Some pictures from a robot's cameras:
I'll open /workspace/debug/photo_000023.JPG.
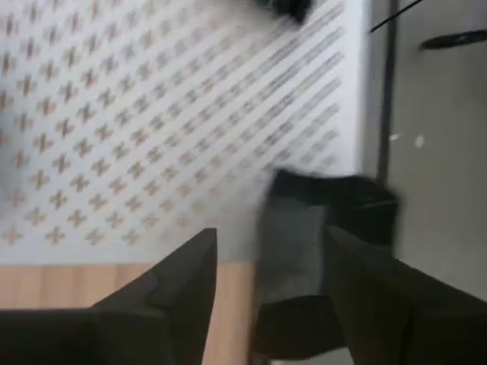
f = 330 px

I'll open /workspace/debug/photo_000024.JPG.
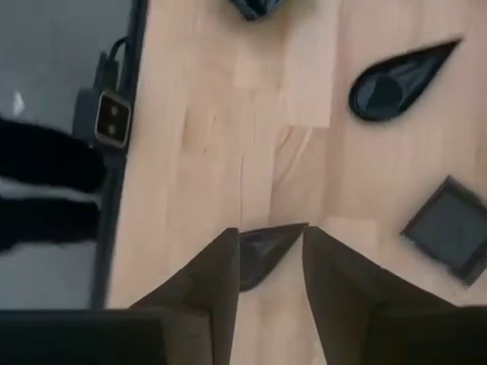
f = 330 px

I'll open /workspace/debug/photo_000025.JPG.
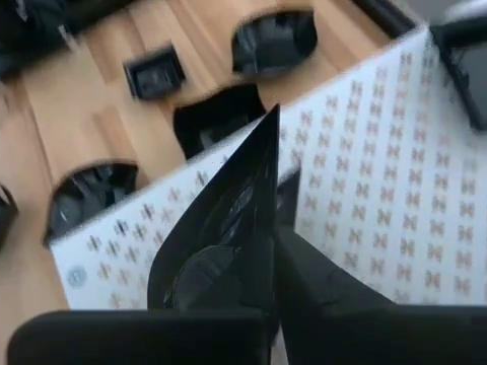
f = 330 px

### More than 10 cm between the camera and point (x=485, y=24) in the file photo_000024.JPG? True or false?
true

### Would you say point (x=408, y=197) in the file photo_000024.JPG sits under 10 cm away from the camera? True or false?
false

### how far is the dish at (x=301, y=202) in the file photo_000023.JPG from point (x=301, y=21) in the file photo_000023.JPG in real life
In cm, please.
distance from point (x=301, y=21) in the file photo_000023.JPG to the dish at (x=301, y=202) in the file photo_000023.JPG is roughly 10.5 cm

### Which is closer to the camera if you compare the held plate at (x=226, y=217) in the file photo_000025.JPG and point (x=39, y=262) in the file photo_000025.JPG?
Depth-wise, of the held plate at (x=226, y=217) in the file photo_000025.JPG and point (x=39, y=262) in the file photo_000025.JPG, the nearer is the held plate at (x=226, y=217) in the file photo_000025.JPG.

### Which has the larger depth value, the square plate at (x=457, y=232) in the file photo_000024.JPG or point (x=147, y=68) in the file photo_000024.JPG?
When the square plate at (x=457, y=232) in the file photo_000024.JPG and point (x=147, y=68) in the file photo_000024.JPG are compared by camera distance, the farther is point (x=147, y=68) in the file photo_000024.JPG.

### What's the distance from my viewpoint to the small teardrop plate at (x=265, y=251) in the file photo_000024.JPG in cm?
The camera sees the small teardrop plate at (x=265, y=251) in the file photo_000024.JPG at a depth of 27.4 cm.

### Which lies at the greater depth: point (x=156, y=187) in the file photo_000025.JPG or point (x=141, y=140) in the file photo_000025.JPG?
Between point (x=156, y=187) in the file photo_000025.JPG and point (x=141, y=140) in the file photo_000025.JPG, the object deeper in the scene is point (x=141, y=140) in the file photo_000025.JPG.

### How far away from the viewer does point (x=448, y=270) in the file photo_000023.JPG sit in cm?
Measured from the camera, point (x=448, y=270) in the file photo_000023.JPG is 166.9 cm away.

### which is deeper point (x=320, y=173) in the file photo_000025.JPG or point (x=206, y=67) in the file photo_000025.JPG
Between point (x=320, y=173) in the file photo_000025.JPG and point (x=206, y=67) in the file photo_000025.JPG, the object deeper in the scene is point (x=206, y=67) in the file photo_000025.JPG.

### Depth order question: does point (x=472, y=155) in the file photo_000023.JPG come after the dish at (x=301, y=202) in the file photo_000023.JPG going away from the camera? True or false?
true

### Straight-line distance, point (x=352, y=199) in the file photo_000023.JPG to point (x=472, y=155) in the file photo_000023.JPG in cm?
Measured point to point, point (x=352, y=199) in the file photo_000023.JPG and point (x=472, y=155) in the file photo_000023.JPG are 195.9 cm apart.

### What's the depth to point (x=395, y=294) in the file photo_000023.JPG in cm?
The camera sees point (x=395, y=294) in the file photo_000023.JPG at a depth of 6.6 cm.

